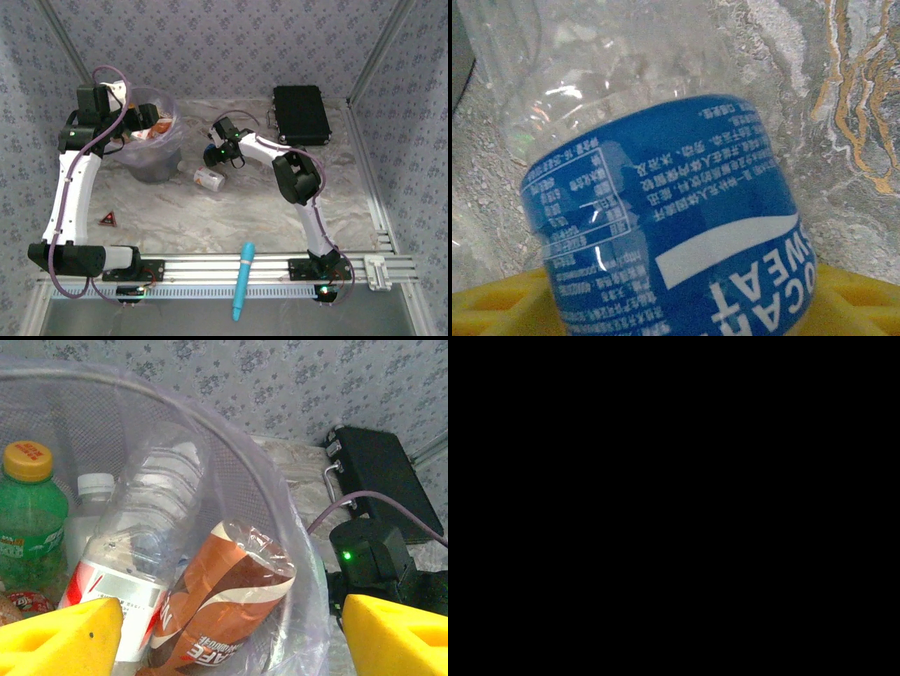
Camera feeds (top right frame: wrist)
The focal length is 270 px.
The range from the camera to the blue-labelled bottle seen at x=662, y=210 is 2.2 inches.
The range from the camera to the surface at x=804, y=285 is 2.4 inches.
The range from the camera to the surface at x=631, y=17 is 4.5 inches.
The range from the camera to the surface at x=592, y=49 is 4.6 inches.
